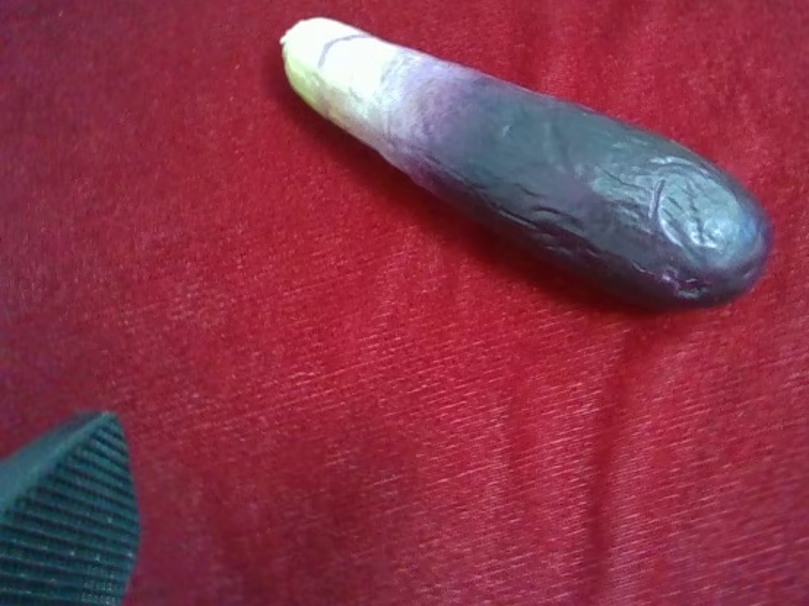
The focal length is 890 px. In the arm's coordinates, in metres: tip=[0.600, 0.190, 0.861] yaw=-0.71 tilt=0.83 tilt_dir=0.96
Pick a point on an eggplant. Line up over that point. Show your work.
Eggplant: at (621, 205)
Where the gripper would land: (546, 549)
Error right in the picture ≈ 0.026 m
Error up in the picture ≈ 0.075 m
Picture right, in the arm's axes = (cos(yaw), sin(yaw)) = (cos(-0.71), sin(-0.71)) = (0.758, -0.652)
Picture up, in the arm's axes = (-sin(yaw), cos(yaw)) = (0.652, 0.758)
Move = error right × picture right + error up × picture up = 0.026 × (0.758, -0.652) + 0.075 × (0.652, 0.758) = (0.069, 0.040) m
New position = tip + move = (0.600, 0.190) + (0.069, 0.040) = (0.669, 0.230) m
Length of the move = √(0.069² + 0.040²) = 0.080 m
Already lined up (within 0.02 m)? 0.080 ≥ 0.02, so no
